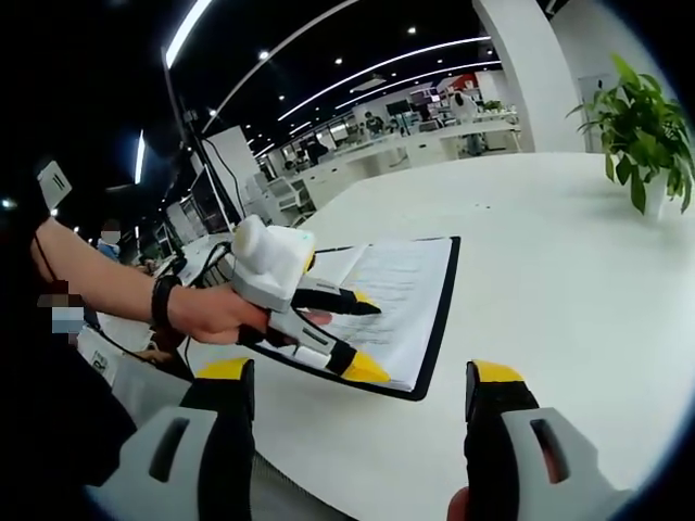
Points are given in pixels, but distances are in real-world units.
1. how far apart the spot at pixel (264,280) and the spot at pixel (335,214)
Tell me briefly.
The distance is about 70.2 centimetres.
2. What's the depth to the spot at pixel (467,342)? Tell me briefly.
About 23.6 centimetres from the camera.
3. How far from the camera would you say the spot at pixel (451,129) is? Tell me briefly.
234.8 centimetres.
4. Given 47 centimetres, is the spot at pixel (264,280) nearer the camera than that? Yes or no?
Yes.
